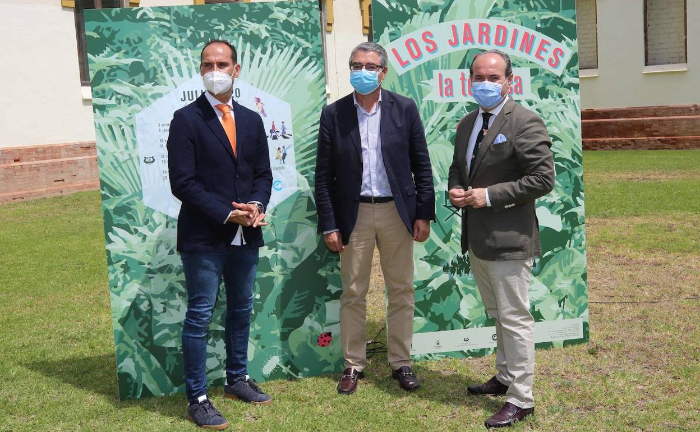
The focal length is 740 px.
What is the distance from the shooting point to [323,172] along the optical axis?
4.46 metres

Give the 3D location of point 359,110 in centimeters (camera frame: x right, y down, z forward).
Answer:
(6, -64, 449)

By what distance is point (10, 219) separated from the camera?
11500 mm

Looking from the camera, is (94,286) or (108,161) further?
(94,286)

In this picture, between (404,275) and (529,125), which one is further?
(404,275)

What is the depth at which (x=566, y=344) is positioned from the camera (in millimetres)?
5215

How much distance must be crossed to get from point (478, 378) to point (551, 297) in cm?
86

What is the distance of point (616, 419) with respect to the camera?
399 cm

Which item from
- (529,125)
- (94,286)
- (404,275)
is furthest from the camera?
(94,286)

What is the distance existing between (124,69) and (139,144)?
0.45m

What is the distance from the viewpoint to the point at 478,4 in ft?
16.0

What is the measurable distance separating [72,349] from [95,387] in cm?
91

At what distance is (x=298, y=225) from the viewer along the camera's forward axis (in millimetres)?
4746

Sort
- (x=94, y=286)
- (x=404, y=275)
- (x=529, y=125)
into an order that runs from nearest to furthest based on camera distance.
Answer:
(x=529, y=125) < (x=404, y=275) < (x=94, y=286)

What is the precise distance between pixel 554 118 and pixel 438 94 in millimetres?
834

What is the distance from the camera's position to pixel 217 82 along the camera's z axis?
160 inches

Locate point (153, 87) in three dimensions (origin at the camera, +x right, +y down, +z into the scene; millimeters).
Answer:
(-1179, -771, 4430)

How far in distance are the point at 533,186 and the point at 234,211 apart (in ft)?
5.24

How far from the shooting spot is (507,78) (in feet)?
13.2

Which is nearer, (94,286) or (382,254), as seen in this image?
(382,254)

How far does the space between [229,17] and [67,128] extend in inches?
448

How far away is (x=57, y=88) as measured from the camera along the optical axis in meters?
14.5

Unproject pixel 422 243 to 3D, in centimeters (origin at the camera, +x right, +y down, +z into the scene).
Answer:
(49, 19, 503)
